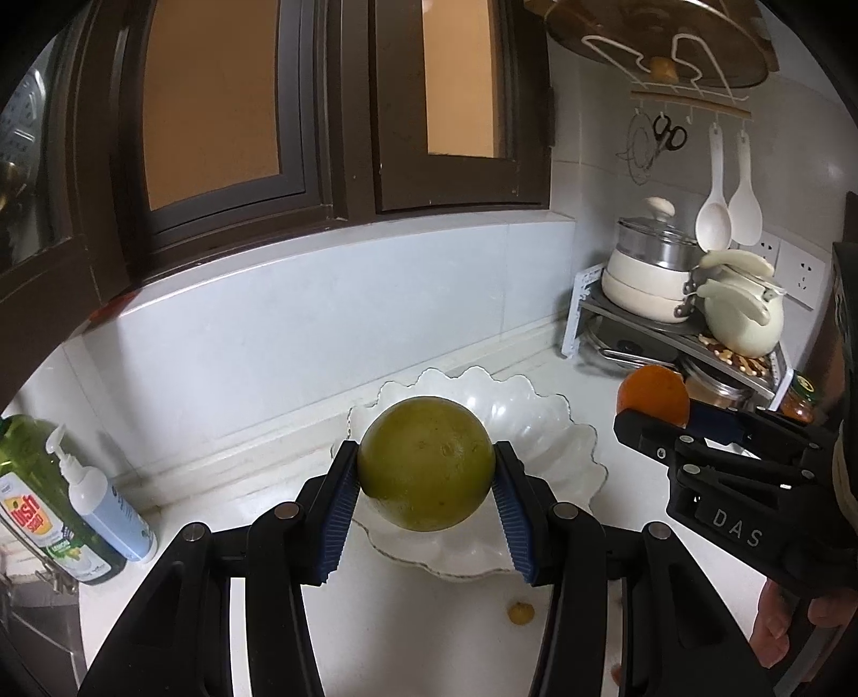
If you edit the photo so the orange at pixel (653, 390) and the green fruit at pixel (427, 455) trade places, would the orange at pixel (653, 390) then be on the left or right of the green fruit at pixel (427, 455)?
left

Compared with the green fruit at pixel (427, 455), does the orange at pixel (653, 390) need the focus ring turned more toward infinity?
yes

Shove the green fruit at pixel (427, 455) toward the orange at pixel (653, 390): does it go right or left in this picture?
right

Would the orange at pixel (653, 390) lead if the orange at pixel (653, 390) and the green fruit at pixel (427, 455) got reeled in toward the camera together?
no

